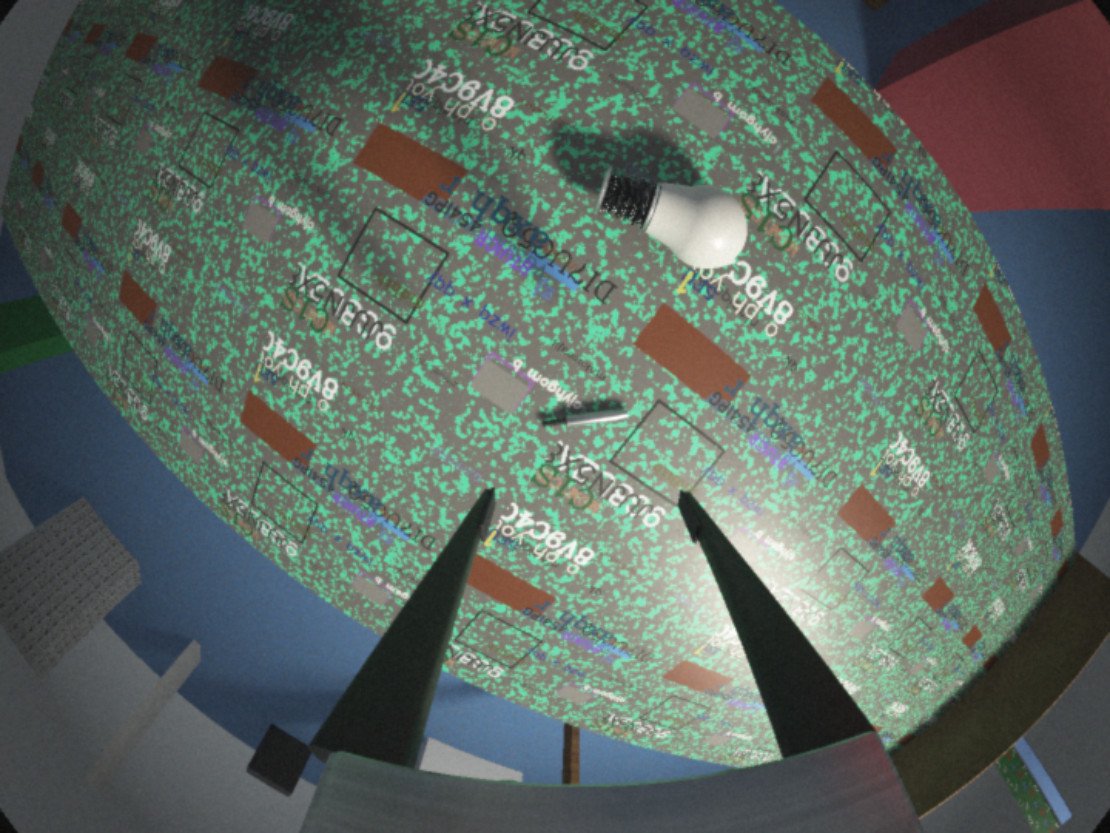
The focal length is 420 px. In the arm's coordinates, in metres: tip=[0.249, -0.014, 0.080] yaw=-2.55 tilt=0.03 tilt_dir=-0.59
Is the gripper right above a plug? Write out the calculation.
Plug: pixel (588, 418)
Where the gripper would land: (584, 436)
Gap right in the picture ~ 0.001 m
Gap up in the picture ~ 0.012 m
Picture right, in the arm's axes = (cos(yaw), sin(yaw)) = (cos(-2.55), sin(-2.55)) = (-0.830, -0.558)
Picture up, in the arm's axes = (-sin(yaw), cos(yaw)) = (0.558, -0.830)
Move = gap right * picture right + gap up * picture up = 0.001 * (-0.830, -0.558) + 0.012 * (0.558, -0.830) = (0.006, -0.011) m
Target = tip + move = (0.249, -0.014) + (0.006, -0.011) = (0.255, -0.025) m
Distance to move = sqrt(0.006**2 + (-0.011)**2) = 0.013 m
Lined up (within 0.02 m)? 0.013 < 0.02, so yes
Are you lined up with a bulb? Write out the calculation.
Bulb: pixel (679, 216)
Where the gripper would land: (584, 436)
Gap right in the picture ~ 0.038 m
Gap up in the picture ~ 0.117 m
Picture right, in the arm's axes = (cos(yaw), sin(yaw)) = (cos(-2.55), sin(-2.55)) = (-0.830, -0.558)
Picture up, in the arm's axes = (-sin(yaw), cos(yaw)) = (0.558, -0.830)
Move = gap right * picture right + gap up * picture up = 0.038 * (-0.830, -0.558) + 0.117 * (0.558, -0.830) = (0.034, -0.118) m
Target = tip + move = (0.249, -0.014) + (0.034, -0.118) = (0.283, -0.132) m
Distance to move = sqrt(0.034**2 + (-0.118)**2) = 0.123 m
Lined up (within 0.02 m)? 0.123 >= 0.02, so no
